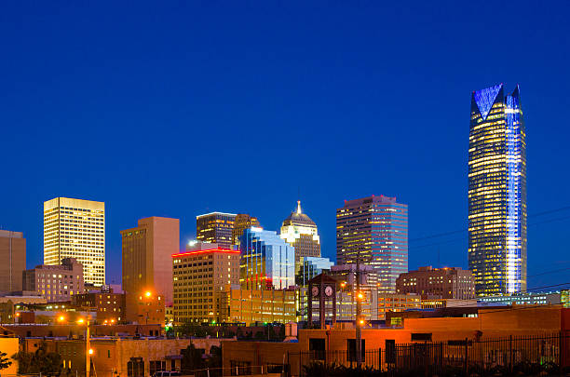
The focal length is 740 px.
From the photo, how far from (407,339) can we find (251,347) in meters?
15.6

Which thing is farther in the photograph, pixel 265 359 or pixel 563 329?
pixel 265 359

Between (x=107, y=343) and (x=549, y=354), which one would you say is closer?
(x=549, y=354)

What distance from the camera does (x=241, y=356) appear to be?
2763 inches

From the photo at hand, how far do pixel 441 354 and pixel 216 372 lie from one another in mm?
39261

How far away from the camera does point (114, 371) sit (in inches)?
2734

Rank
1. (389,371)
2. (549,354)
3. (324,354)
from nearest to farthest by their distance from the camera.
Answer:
(389,371), (549,354), (324,354)

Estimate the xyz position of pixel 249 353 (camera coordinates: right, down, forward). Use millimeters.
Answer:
(-3375, 15515, 69625)

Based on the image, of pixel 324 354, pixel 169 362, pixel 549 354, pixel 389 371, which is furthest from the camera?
pixel 169 362

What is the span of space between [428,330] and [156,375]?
24.7 m

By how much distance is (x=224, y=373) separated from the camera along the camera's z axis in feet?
239

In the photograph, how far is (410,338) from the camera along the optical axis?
61812mm

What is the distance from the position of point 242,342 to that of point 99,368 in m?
14.0

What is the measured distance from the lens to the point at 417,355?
4416 centimetres

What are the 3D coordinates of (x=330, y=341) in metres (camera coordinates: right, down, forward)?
(3.88, 13.14, 63.62)

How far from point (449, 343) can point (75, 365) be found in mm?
37082

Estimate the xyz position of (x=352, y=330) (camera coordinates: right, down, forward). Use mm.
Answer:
(5779, 12195, 63312)

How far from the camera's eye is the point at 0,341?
203ft

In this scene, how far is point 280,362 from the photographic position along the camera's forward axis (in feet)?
216

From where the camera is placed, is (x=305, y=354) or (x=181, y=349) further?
(x=181, y=349)

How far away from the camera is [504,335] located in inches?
2084

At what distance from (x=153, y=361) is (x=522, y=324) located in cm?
3739

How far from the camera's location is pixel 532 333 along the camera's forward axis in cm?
5025
